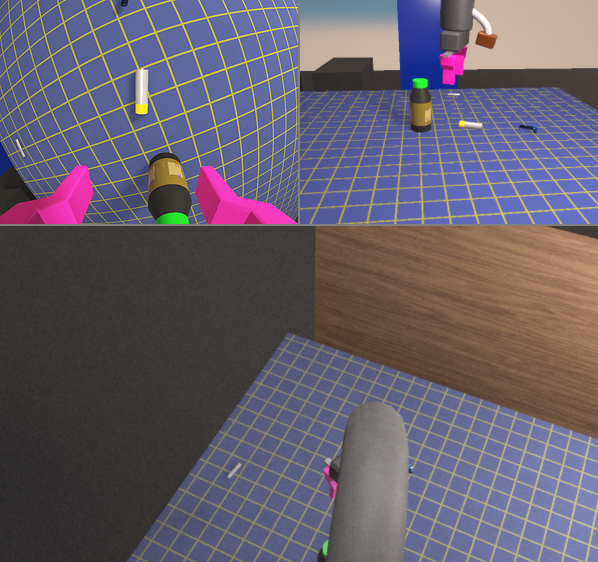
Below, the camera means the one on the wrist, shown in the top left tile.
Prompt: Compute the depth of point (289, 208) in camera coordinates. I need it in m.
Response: 0.258

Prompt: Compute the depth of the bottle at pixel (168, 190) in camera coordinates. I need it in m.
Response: 0.128

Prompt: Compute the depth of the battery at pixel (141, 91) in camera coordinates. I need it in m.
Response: 0.165

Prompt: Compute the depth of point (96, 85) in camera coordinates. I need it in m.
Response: 0.178

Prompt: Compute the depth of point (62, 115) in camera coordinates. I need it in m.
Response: 0.189

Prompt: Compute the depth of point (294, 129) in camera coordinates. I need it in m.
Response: 0.190

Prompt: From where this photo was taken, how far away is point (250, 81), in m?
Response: 0.172

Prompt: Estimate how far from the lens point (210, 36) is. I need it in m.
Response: 0.160

